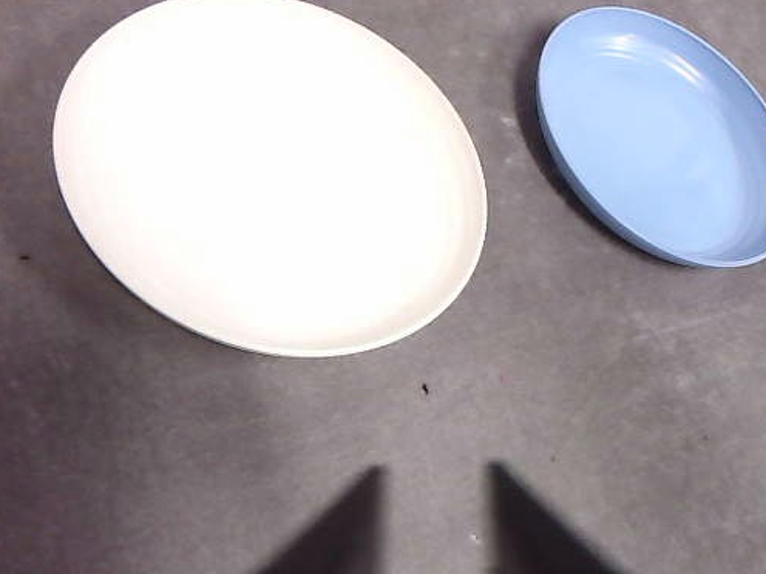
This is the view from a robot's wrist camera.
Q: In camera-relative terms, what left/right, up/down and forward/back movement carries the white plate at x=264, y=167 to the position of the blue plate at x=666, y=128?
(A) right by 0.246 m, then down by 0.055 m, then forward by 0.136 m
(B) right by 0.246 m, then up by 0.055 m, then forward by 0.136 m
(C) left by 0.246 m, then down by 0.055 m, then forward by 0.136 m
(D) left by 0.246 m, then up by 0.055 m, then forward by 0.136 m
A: (B)
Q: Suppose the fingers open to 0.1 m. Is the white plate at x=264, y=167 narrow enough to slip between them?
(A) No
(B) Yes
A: (A)
